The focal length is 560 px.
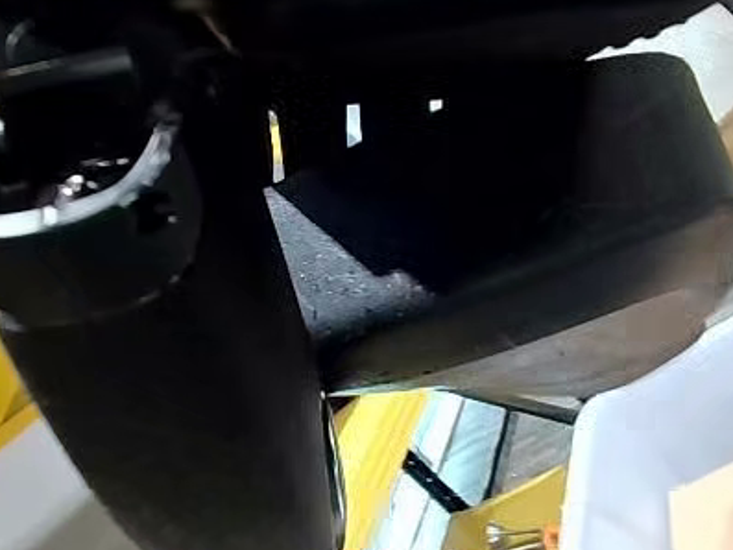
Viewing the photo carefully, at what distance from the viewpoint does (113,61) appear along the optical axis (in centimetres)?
5.1

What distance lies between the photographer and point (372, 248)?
86mm

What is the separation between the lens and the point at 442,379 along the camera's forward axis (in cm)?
8.8

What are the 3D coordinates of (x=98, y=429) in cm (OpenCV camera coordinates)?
(-3.2, 1.8, 6.6)

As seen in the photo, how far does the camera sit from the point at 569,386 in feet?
0.346

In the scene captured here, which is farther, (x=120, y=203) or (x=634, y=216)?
(x=634, y=216)

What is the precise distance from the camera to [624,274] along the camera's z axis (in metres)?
0.079

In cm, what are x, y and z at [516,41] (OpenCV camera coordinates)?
(1.7, -2.6, 6.2)

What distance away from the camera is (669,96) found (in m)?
0.081

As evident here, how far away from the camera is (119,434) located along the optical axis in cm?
6.6

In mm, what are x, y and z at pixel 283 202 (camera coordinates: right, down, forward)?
(-14, -12, 92)

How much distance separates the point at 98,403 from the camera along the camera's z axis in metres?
0.063

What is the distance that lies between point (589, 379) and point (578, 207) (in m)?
0.040

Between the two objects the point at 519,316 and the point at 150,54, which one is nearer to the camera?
the point at 150,54

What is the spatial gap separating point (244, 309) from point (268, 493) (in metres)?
0.030

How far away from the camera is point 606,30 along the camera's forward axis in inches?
2.46

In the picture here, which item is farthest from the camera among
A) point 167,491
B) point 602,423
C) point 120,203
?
point 602,423

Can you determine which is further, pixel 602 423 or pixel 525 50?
pixel 602 423

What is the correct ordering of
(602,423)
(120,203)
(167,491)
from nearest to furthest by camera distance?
1. (120,203)
2. (167,491)
3. (602,423)

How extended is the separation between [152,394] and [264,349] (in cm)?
1.4

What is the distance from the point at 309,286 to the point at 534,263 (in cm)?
3.3

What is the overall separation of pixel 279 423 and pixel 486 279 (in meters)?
0.034

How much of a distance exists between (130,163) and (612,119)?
6.5 cm
